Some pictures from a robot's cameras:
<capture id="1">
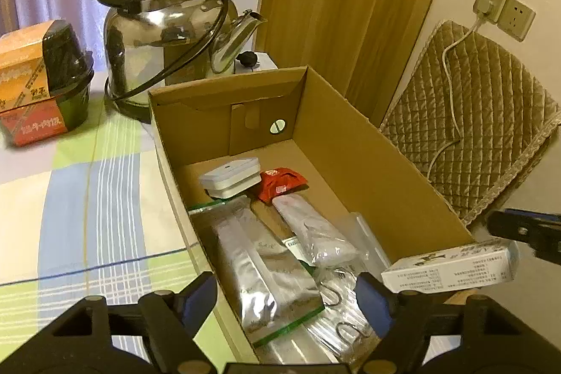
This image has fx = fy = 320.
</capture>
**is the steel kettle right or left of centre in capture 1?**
left

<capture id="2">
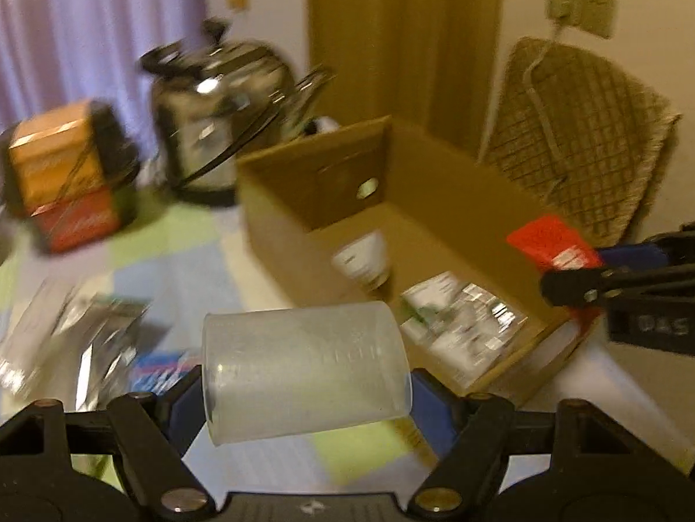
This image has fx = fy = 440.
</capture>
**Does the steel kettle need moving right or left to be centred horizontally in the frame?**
right

